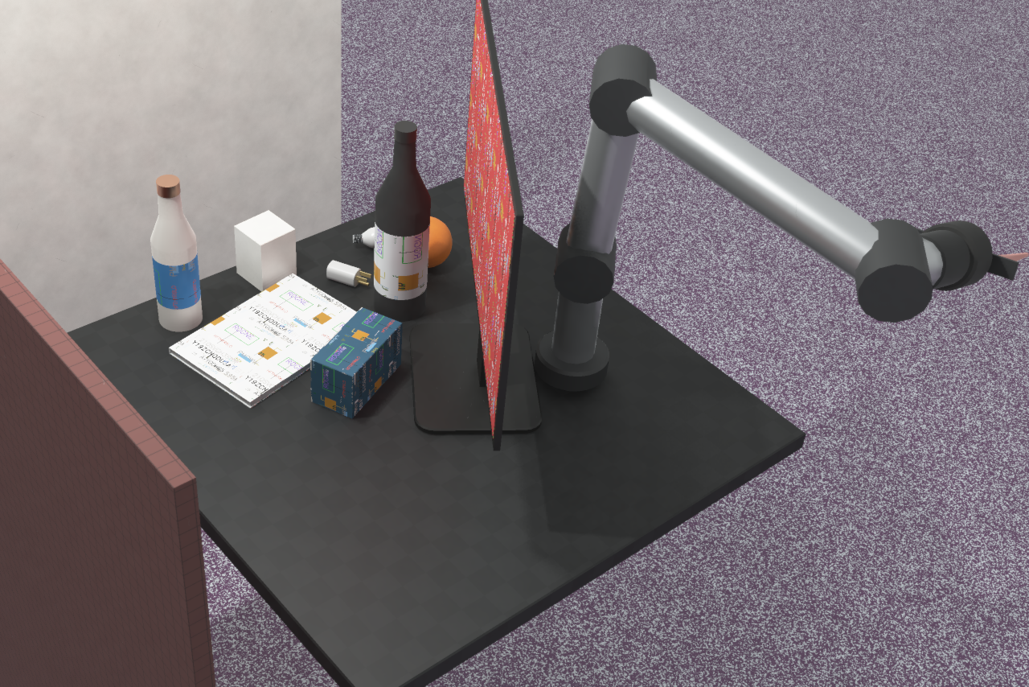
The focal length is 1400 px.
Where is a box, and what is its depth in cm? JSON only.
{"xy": [356, 362], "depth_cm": 181.8}
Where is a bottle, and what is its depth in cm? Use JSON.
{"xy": [175, 261], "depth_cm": 187.3}
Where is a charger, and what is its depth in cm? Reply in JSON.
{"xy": [346, 273], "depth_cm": 204.5}
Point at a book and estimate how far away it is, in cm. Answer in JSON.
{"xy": [264, 339], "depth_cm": 193.6}
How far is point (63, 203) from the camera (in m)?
2.252
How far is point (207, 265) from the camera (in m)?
2.533
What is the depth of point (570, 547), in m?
1.705
